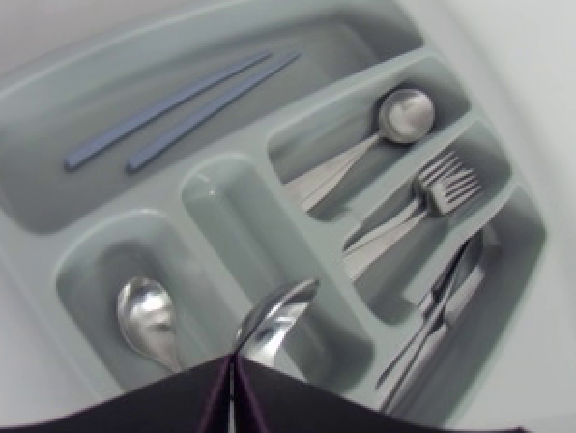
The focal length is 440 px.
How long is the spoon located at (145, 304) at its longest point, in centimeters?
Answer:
3.8 cm
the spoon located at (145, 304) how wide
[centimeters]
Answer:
2.4 cm
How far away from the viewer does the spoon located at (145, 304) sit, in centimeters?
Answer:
19.9 cm
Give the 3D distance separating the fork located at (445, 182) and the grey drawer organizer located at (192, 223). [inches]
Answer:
9.4 in
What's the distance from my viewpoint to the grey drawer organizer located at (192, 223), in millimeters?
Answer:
188 mm
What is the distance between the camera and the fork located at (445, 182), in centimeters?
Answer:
32.8 cm
